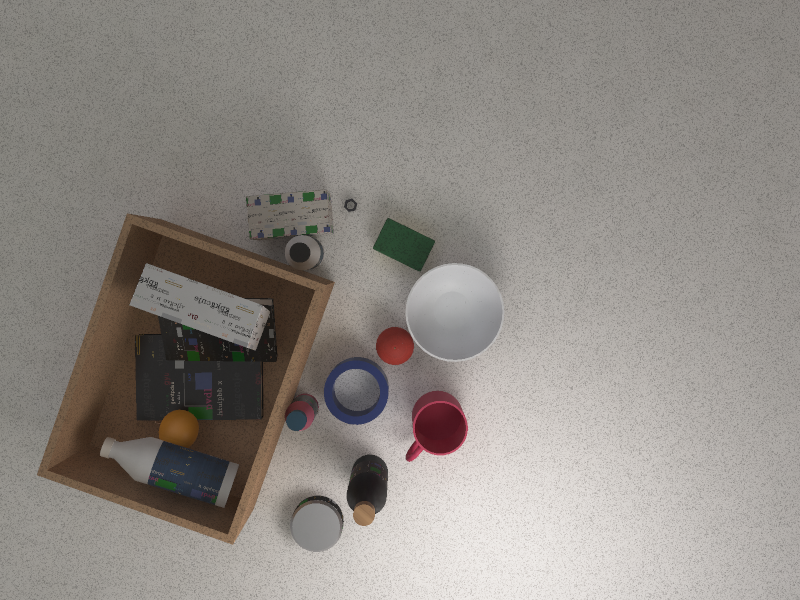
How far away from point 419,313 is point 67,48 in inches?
27.90

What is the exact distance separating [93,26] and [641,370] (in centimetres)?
104.7

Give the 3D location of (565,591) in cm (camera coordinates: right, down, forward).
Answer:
(27.5, 48.4, 138.6)

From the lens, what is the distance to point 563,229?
135.8 centimetres

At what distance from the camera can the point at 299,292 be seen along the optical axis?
1.359 metres

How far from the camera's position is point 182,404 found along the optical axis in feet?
4.414

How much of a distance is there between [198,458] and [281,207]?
400mm

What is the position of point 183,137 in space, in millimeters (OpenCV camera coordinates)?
(-350, -263, 1350)

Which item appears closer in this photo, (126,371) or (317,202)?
(317,202)

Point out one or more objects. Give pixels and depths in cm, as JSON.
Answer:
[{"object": "box", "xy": [200, 306], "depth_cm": 116.5}]

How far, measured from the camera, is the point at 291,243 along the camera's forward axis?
1.267 metres

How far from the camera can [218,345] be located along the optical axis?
4.298 ft

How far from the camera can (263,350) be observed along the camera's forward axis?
131.9 centimetres

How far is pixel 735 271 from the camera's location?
4.465ft

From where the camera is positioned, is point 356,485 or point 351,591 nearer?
point 356,485

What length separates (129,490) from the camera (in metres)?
1.240

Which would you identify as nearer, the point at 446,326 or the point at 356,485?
the point at 356,485

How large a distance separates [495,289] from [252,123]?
0.474m
